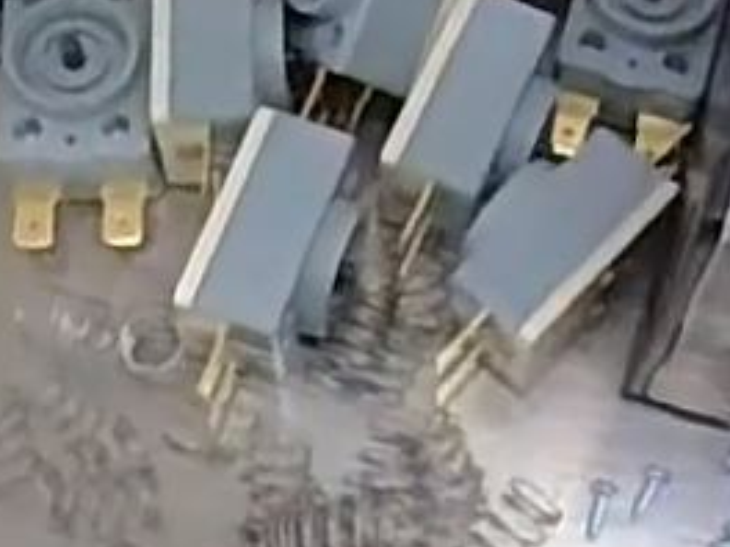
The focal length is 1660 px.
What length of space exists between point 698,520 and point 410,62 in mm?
88

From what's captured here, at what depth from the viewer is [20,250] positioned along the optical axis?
282 millimetres

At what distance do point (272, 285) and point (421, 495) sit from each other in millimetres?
41

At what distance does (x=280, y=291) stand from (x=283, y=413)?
0.025 m

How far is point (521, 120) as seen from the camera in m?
0.272

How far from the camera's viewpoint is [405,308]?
28.0 centimetres

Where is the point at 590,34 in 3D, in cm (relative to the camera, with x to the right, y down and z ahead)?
(3.9, -4.1, 28.4)

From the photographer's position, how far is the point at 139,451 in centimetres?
27.2

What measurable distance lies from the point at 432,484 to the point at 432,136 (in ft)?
0.184

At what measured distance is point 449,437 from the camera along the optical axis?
270 millimetres

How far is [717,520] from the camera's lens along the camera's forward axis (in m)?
0.269

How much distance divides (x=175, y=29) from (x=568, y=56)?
6.7cm

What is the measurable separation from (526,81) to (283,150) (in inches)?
1.69

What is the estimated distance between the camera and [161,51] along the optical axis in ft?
0.903

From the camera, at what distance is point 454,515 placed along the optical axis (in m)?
0.265

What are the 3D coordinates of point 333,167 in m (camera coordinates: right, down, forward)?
(-0.005, -0.017, 0.266)

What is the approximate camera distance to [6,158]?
278 millimetres

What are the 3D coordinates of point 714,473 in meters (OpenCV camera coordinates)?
(0.057, 0.033, 0.272)
